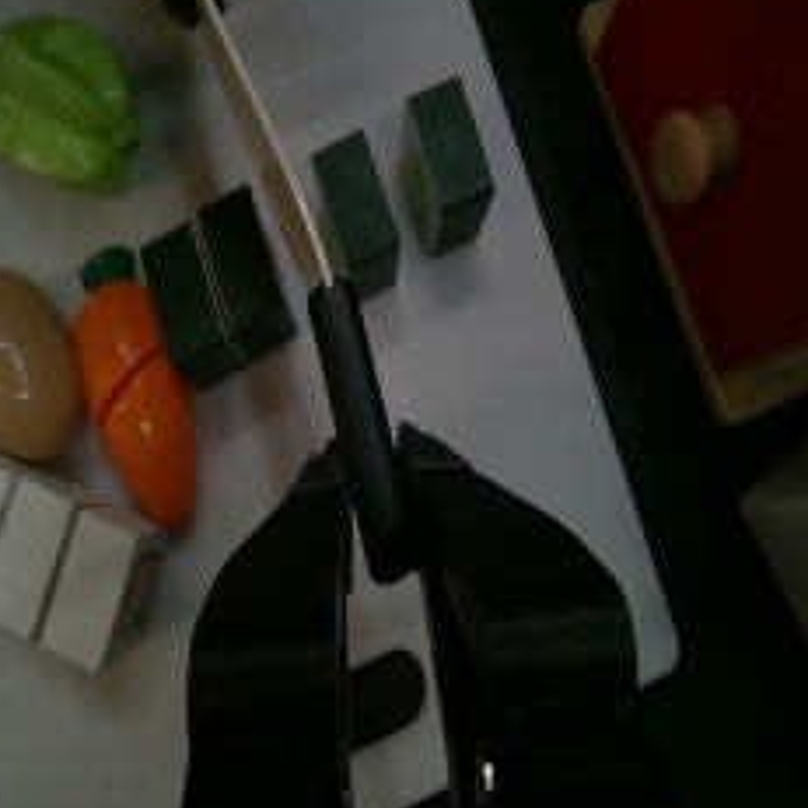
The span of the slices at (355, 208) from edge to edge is 2cm.
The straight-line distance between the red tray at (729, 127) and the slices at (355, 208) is 13cm.
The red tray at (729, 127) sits 19cm from the camera.
